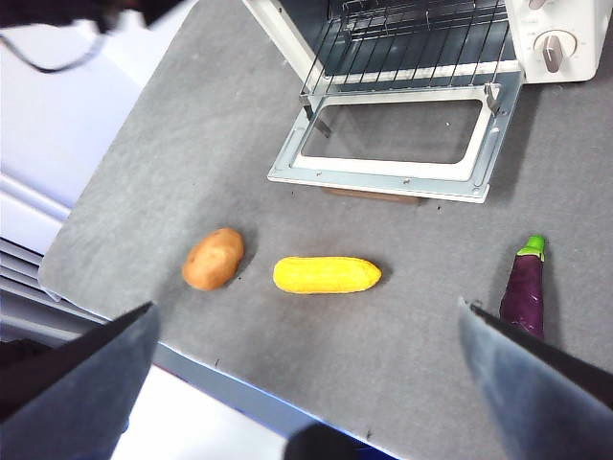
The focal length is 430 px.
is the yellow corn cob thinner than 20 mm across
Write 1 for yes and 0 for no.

0

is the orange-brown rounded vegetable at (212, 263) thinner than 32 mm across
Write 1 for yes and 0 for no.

0

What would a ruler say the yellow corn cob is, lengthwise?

Roughly 128 mm.

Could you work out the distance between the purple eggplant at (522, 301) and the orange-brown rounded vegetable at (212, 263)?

Roughly 364 mm.

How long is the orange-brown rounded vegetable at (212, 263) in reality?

Roughly 93 mm.

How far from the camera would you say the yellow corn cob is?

Roughly 491 mm.

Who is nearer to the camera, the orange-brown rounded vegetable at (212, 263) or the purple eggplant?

The purple eggplant.

